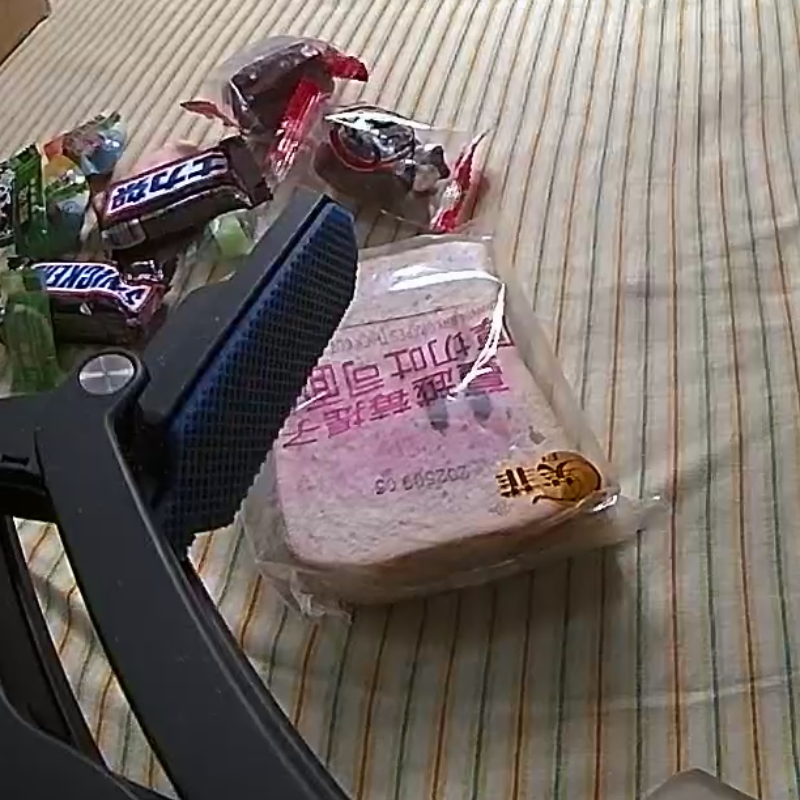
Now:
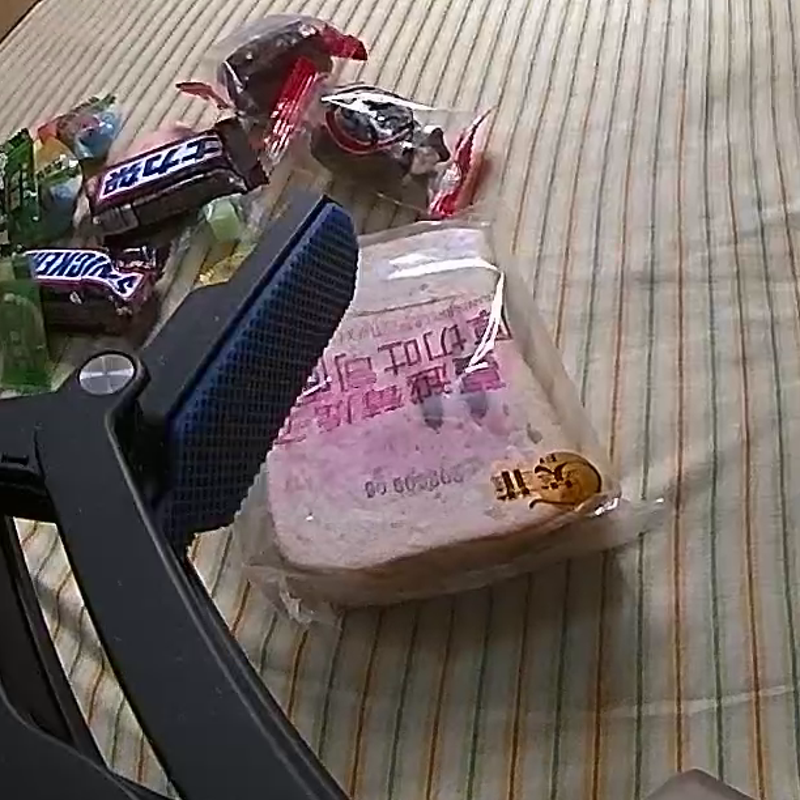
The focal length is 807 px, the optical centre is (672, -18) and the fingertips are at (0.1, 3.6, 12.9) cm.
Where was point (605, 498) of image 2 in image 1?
[605, 495]
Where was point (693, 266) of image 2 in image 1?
[687, 278]
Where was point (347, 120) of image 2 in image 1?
[350, 139]
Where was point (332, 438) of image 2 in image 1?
[342, 441]
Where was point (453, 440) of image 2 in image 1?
[458, 442]
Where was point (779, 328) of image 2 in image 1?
[771, 337]
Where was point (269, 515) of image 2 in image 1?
[281, 514]
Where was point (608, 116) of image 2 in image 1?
[604, 136]
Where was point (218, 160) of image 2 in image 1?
[224, 176]
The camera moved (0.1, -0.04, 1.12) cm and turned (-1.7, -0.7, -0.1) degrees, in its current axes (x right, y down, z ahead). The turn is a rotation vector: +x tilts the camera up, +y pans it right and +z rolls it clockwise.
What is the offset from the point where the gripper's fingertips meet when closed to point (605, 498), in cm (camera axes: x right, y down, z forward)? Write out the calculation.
Match in image 1: (605, 495)
Lens distortion: large, but it has little effect on this depth
With the camera's turn undone = (605, 495) rotated by (1.7, 0.7, 0.1) degrees = (615, 461)
Parallax in y = 461 - 498 = -37 px
Pixels from centre = 461 - (-18) = 479 px
Depth = (focal length * move down - pixels from centre * move ahead) / parallax = (807 * (-0.04) - 479 * 1.12) / (-37) = (-32.28 - 536.48) / (-37) = -568.76 / (-37) = 15.4 cm
Right of the camera ~ -1.5 cm
Down from the camera ~ 11.6 cm
From the fingertips = (right, down, depth) - fingertips = (-1.5, 11.6, 15.4) - (0.1, 3.6, 12.9) = (-1.6, 8.0, 2.5) cm
Would closing now pinch that exact spot? no
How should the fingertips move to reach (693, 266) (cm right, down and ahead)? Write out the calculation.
Match in image 1: (687, 278)
Lens distortion: too large to triangulate
Depth ~ 25.4 cm
Right of the camera ~ 0.7 cm
Down from the camera ~ 9.3 cm
From the fingertips = (right, down, depth) - fingertips = (0.7, 9.3, 25.4) - (0.1, 3.6, 12.9) = (0.6, 5.7, 12.5) cm
Would closing now pinch that exact spot? no
